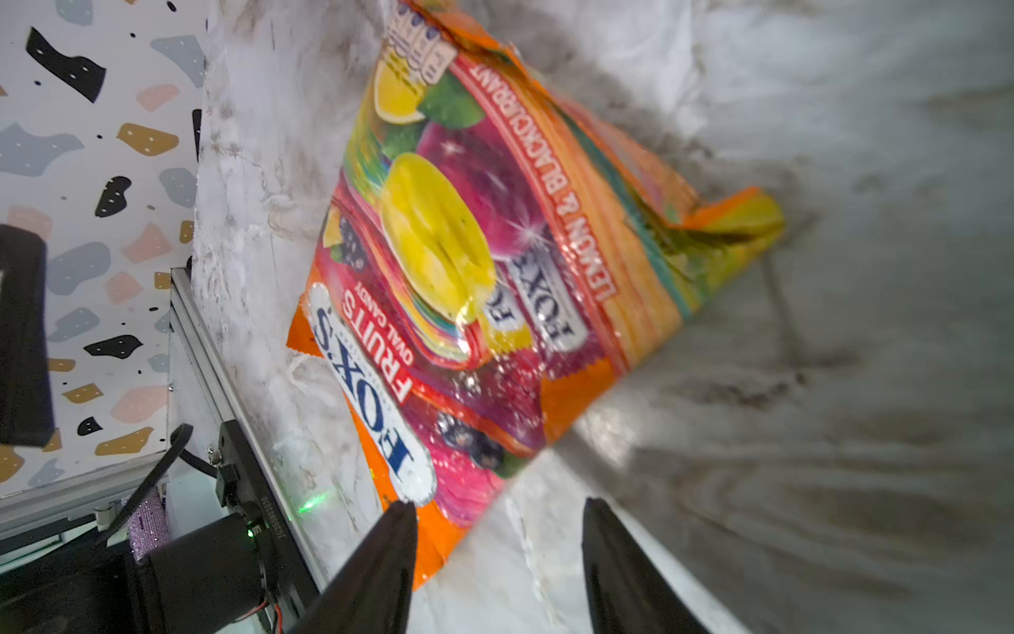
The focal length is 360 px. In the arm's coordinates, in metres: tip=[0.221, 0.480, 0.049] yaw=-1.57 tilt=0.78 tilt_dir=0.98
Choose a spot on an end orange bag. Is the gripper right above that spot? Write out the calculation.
End orange bag: pixel (519, 254)
Where the gripper would land: (554, 477)
Error right in the image ≈ 0.003 m
Error up in the image ≈ 0.066 m
Image right, in the arm's axes = (cos(yaw), sin(yaw)) = (cos(-1.57), sin(-1.57)) = (0.001, -1.000)
Image up, in the arm's axes = (-sin(yaw), cos(yaw)) = (1.000, 0.001)
Move = error right × image right + error up × image up = 0.003 × (0.001, -1.000) + 0.066 × (1.000, 0.001) = (0.066, -0.003) m
New position = tip + move = (0.221, 0.480) + (0.066, -0.003) = (0.287, 0.477) m
Distance to move = √(0.066² + (-0.003)²) = 0.066 m
Lined up (within 0.02 m)? 0.066 ≥ 0.02, so no
